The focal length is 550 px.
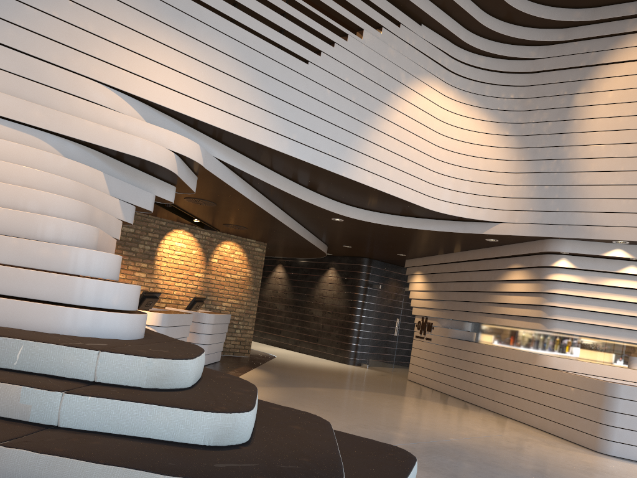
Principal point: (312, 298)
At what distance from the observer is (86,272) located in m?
3.44

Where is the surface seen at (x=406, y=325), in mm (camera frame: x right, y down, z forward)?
(2202, 626, 12797)

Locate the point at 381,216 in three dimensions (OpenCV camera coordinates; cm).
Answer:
(107, -125, 844)

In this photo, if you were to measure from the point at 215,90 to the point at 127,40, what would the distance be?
91 cm

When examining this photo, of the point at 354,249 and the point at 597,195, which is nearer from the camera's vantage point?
the point at 597,195

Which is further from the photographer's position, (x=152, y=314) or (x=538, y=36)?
(x=538, y=36)

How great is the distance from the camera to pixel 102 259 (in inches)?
138

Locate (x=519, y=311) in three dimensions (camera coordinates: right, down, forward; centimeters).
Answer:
(325, 21, 859)

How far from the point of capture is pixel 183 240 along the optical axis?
1074 cm

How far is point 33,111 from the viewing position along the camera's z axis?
4.21 m

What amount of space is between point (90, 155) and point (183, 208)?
4088mm

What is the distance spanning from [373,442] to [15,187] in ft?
9.99

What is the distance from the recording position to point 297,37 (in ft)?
19.5

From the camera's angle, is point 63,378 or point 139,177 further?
point 139,177

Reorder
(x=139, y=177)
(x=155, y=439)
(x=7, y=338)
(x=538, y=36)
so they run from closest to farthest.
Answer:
(x=155, y=439)
(x=7, y=338)
(x=139, y=177)
(x=538, y=36)

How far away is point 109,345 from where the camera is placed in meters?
3.01

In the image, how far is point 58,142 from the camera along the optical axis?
4.40 metres

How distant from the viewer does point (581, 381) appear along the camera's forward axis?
24.1 feet

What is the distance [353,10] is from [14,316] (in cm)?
541

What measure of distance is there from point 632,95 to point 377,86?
3.33 m

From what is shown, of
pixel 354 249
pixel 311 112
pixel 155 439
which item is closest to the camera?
pixel 155 439

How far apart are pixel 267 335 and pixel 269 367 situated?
5.45 m

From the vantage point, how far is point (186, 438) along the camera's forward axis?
2562mm
